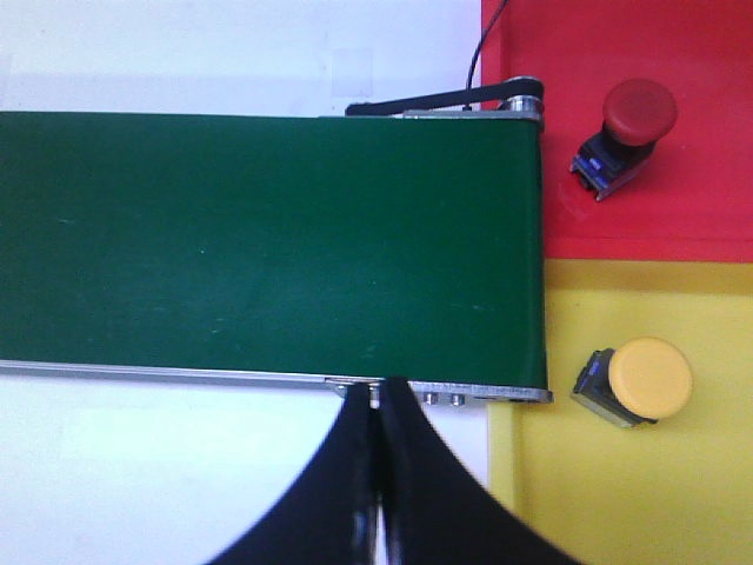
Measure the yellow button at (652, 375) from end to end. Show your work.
Actual size ≈ 3.7 cm
Edge pixels: (623, 405), (678, 350)
Apparent size = sqrt((678 - 623)^2 + (405 - 350)^2) = 78 px
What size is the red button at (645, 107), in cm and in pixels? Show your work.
Actual size ≈ 3.7 cm
Edge pixels: (607, 127), (671, 95)
Apparent size = sqrt((671 - 607)^2 + (127 - 95)^2) = 72 px
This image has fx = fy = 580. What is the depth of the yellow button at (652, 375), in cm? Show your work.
Depth = focal length * actual size / apparent size = 580 * 3.7 / 78 = 27.5 cm
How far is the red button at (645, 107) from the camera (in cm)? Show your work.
Depth = focal length * actual size / apparent size = 580 * 3.7 / 72 = 29.8 cm
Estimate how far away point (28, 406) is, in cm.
36.8
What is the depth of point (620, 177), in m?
0.357
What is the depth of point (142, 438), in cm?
35.8
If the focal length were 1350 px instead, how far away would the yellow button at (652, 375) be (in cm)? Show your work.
Depth = focal length * actual size / apparent size = 1350 * 3.7 / 78 = 64.0 cm
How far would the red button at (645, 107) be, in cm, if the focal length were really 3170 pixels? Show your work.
Depth = focal length * actual size / apparent size = 3170 * 3.7 / 72 = 162.9 cm
